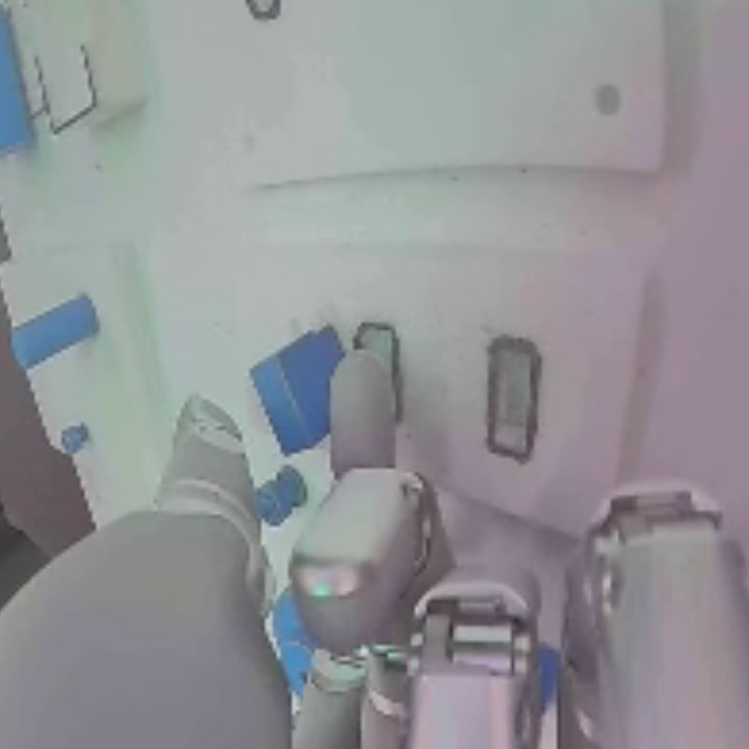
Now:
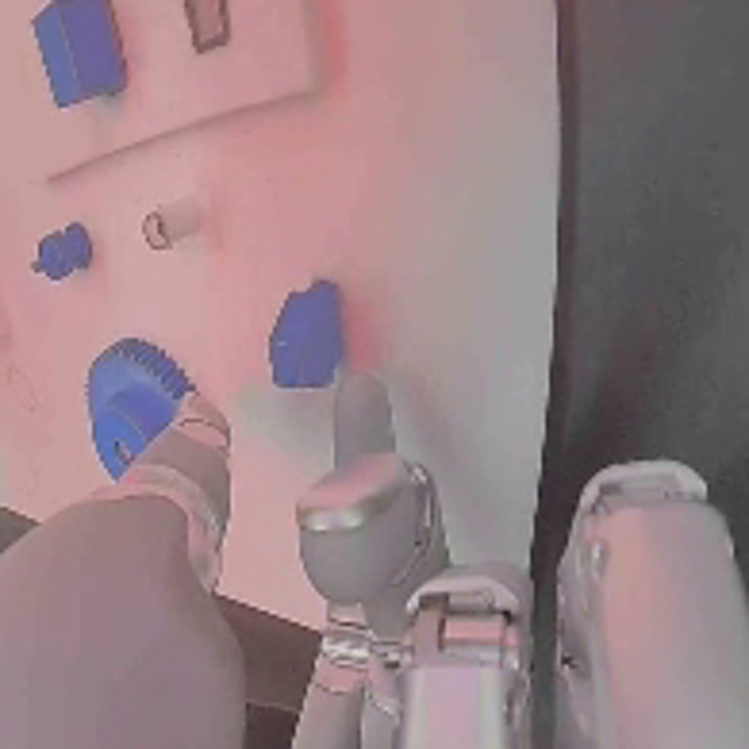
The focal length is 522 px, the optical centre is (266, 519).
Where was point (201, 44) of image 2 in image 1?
[498, 445]
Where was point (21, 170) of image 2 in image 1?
[241, 399]
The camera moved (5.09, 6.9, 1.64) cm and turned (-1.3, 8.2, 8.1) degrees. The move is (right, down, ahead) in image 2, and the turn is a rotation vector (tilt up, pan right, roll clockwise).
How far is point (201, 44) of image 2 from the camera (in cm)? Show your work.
Match in image 1: (498, 445)
Lens distortion: too large to triangulate
Depth ~ 10.7 cm
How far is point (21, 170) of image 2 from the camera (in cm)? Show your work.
Match in image 1: (241, 399)
Lens distortion: too large to triangulate
Depth ~ 16.7 cm
